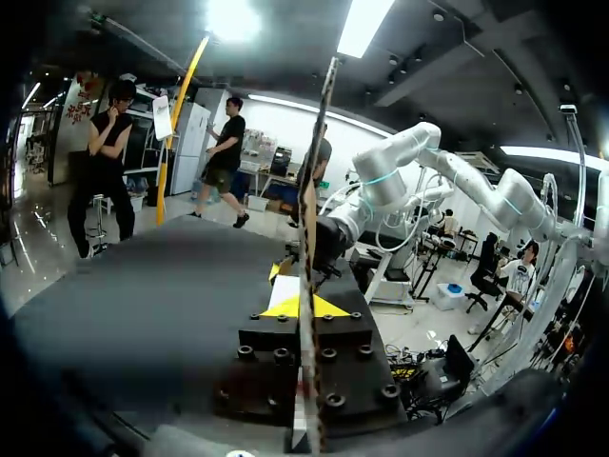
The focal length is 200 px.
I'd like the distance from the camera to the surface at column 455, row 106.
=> 2.65 m
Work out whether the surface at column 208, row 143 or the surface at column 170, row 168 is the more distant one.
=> the surface at column 208, row 143
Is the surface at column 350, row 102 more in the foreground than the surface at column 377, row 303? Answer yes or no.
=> no
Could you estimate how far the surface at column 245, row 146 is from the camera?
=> 4.56 m
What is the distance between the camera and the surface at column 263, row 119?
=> 4.46 m
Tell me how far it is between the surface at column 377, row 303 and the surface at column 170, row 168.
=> 3.99 m
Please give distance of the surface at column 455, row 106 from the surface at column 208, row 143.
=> 5.38 m
